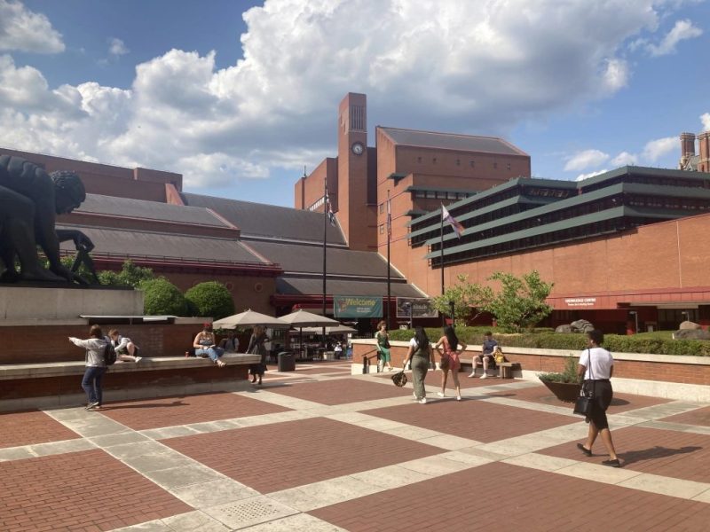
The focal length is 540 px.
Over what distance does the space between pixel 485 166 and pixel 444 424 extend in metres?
67.6

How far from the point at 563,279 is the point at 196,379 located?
37.8 metres

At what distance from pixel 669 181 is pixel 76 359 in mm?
47947

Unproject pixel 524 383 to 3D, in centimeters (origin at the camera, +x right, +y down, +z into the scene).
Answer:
(476, 329, 1511)

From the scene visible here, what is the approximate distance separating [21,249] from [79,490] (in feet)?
27.4

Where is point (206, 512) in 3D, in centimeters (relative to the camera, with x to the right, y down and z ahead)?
(-138, 229, 500)

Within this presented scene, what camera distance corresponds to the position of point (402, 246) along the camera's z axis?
67375mm

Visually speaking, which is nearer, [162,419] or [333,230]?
[162,419]

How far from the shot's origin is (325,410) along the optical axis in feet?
34.8

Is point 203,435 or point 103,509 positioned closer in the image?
point 103,509

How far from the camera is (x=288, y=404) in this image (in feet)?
37.1

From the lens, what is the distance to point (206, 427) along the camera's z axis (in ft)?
28.8

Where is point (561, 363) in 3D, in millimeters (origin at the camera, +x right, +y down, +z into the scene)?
(5822, 2767, 15227)

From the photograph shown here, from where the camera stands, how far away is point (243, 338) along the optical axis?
35094mm

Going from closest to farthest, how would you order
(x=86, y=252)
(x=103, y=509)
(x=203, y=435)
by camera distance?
(x=103, y=509) < (x=203, y=435) < (x=86, y=252)

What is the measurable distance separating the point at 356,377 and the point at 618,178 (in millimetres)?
37404

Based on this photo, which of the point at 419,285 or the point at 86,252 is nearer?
the point at 86,252

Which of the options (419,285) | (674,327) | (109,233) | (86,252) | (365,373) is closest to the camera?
(86,252)

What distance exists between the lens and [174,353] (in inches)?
531

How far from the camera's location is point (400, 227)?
67812 mm

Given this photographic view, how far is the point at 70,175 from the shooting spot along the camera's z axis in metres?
13.8

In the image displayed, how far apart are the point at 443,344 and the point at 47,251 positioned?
9.54 meters

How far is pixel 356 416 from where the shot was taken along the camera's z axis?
10.1 m
